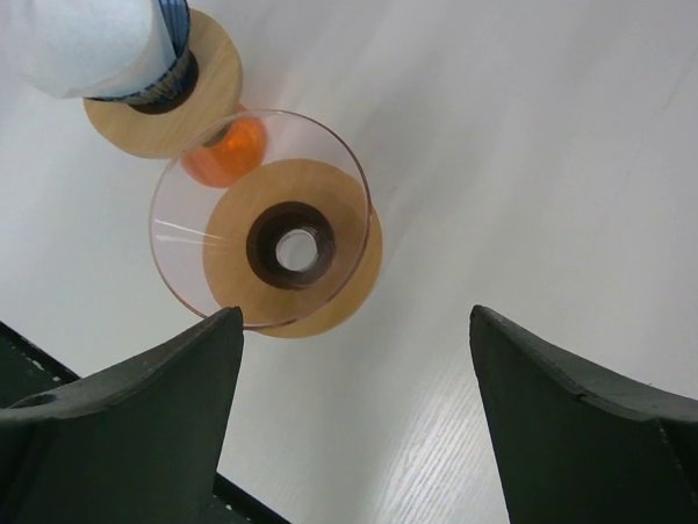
Is the dripper at <266, 232> at less than 40 centimeters from the camera? True or false? Answer: True.
distance from the spot at pixel <273, 131> to the spot at pixel <510, 341>? Answer: 20.1 centimeters.
Which is further into the scene, the spot at pixel <129, 148> or the spot at pixel <300, 445>? Answer: The spot at pixel <300, 445>.
